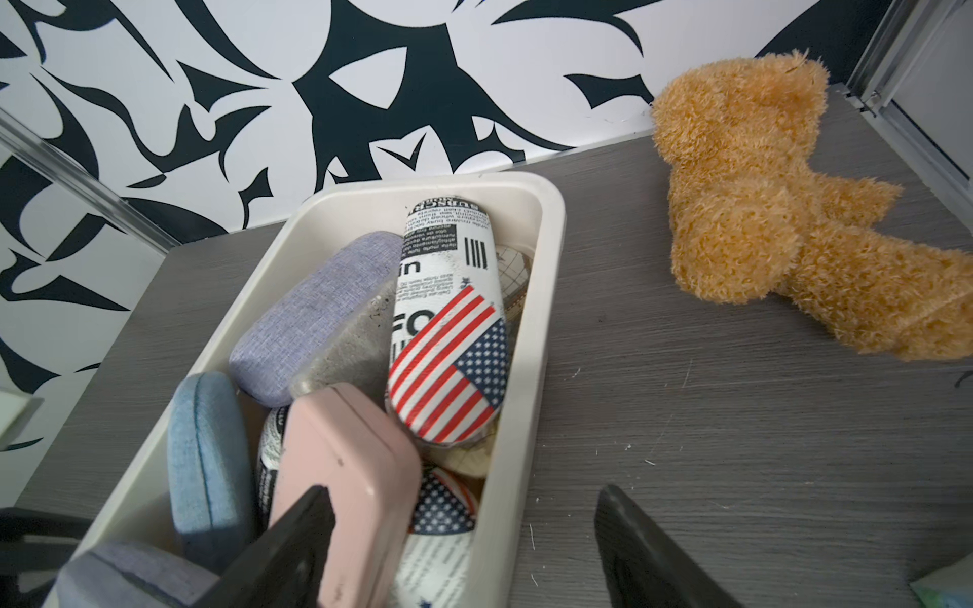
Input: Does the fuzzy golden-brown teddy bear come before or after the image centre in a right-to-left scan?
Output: Before.
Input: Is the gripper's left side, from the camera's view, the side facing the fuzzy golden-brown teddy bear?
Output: No.
